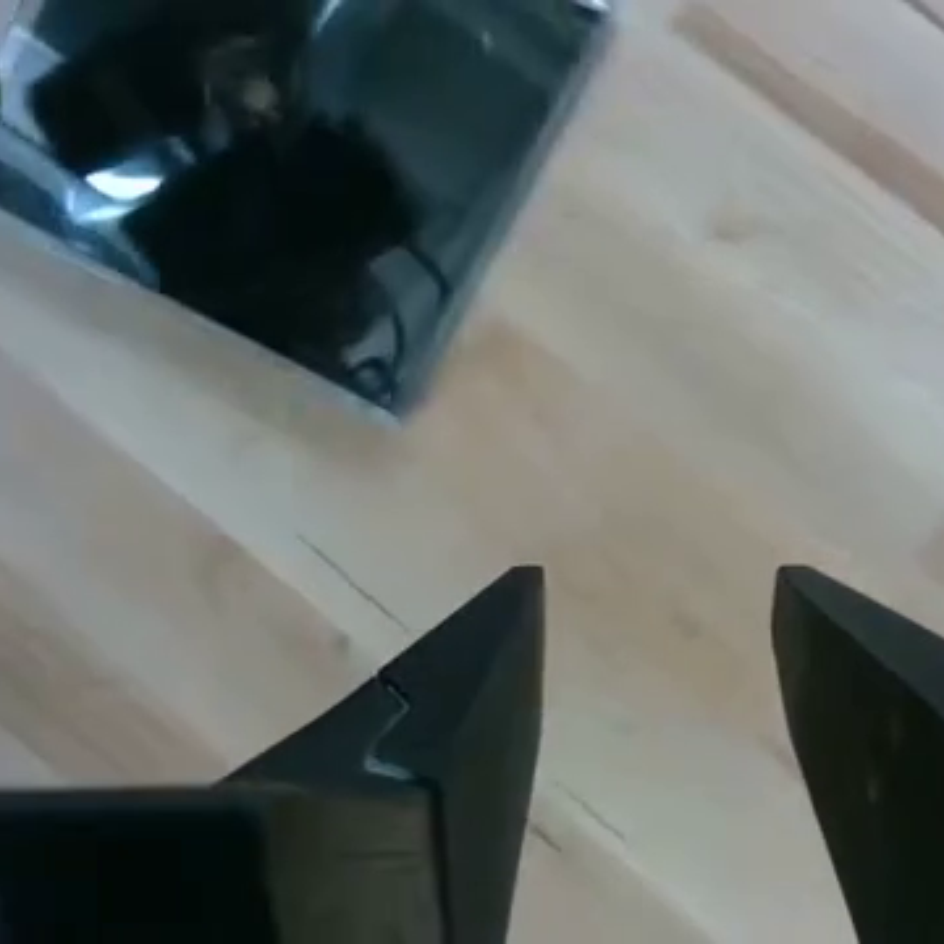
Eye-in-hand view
<question>how much distance between gripper fingers and the case seen at x=289, y=158
Answer in a sentence.</question>
<answer>Right now, the case seen at x=289, y=158 is 18.0 cm from the gripper tips.</answer>
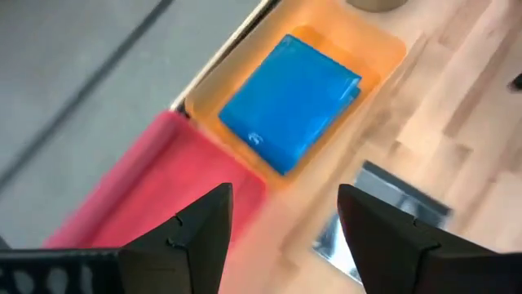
<question>how much distance between gripper fingers and the blue jewel case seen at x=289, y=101
Answer in a sentence.</question>
<answer>Right now, the blue jewel case is 29.0 cm from the gripper tips.</answer>
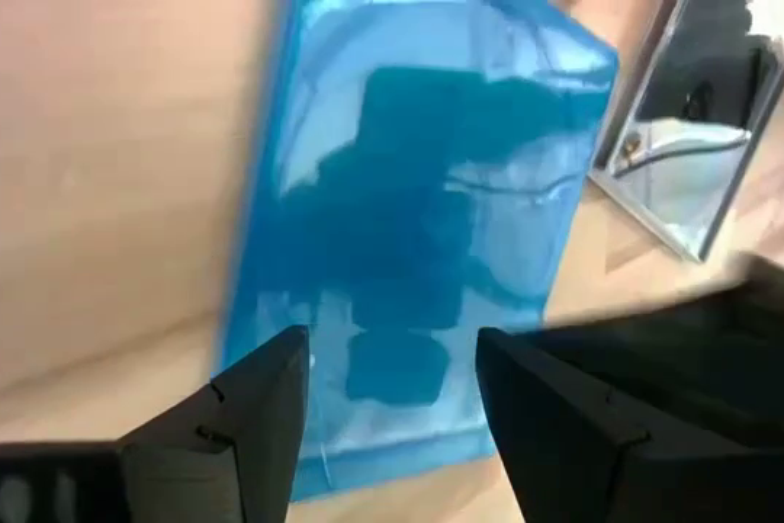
<question>how much distance between gripper fingers and the blue case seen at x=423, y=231
Answer in a sentence.</question>
<answer>Right now, the blue case is 6.0 cm from the gripper tips.</answer>
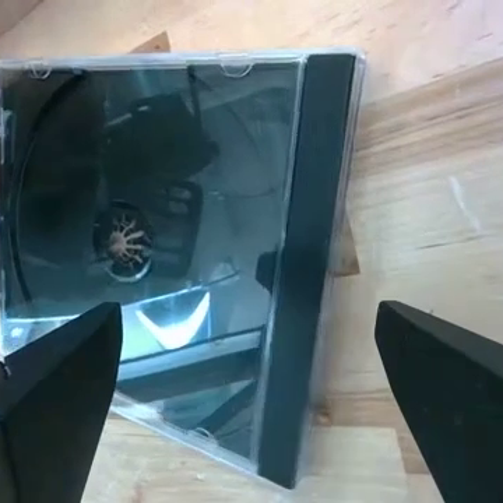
<question>how much distance between gripper fingers and the case seen at x=178, y=252
Answer in a sentence.</question>
<answer>Right now, the case seen at x=178, y=252 is 5.0 cm from the gripper tips.</answer>
